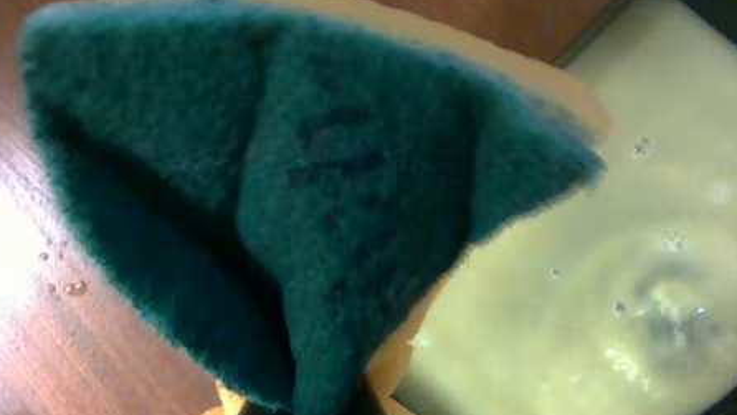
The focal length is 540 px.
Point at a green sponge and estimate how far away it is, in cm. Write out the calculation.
Pixel: (290, 154)
Edge pixels: (114, 283), (377, 35)
Size in the image = √((377 − 114)² + (283 − 35)²) = 361 px
Physical size ≈ 5.1 cm
Depth = focal length × physical size / size in the image = 540 × 5.1 / 361 = 7.6 cm
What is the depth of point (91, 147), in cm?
7.6
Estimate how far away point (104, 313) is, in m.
0.327
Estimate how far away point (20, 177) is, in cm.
33.8
